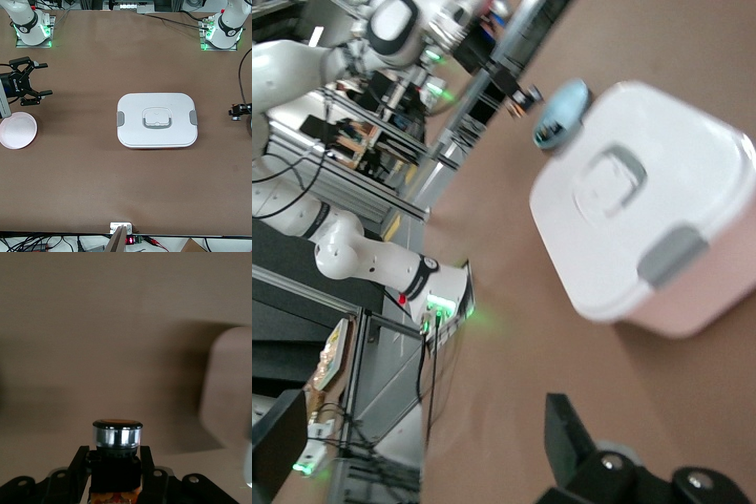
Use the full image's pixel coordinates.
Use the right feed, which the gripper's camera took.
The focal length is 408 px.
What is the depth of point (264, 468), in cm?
11.7
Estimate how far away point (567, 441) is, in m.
0.117
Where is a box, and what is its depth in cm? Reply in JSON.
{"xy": [653, 209], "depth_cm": 42.9}
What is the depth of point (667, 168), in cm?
43.6
